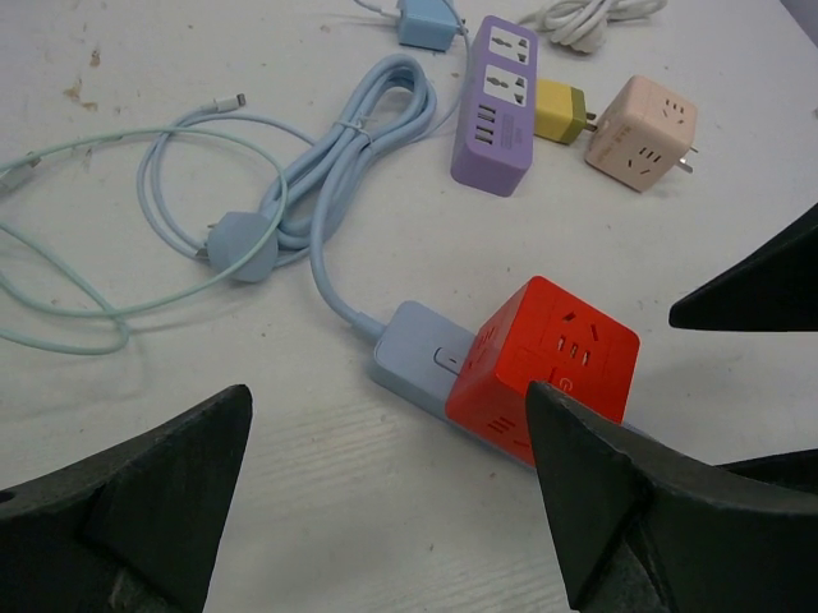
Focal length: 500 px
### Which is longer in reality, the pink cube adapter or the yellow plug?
the pink cube adapter

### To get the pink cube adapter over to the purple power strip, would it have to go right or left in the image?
left

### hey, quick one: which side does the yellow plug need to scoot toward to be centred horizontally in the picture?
left

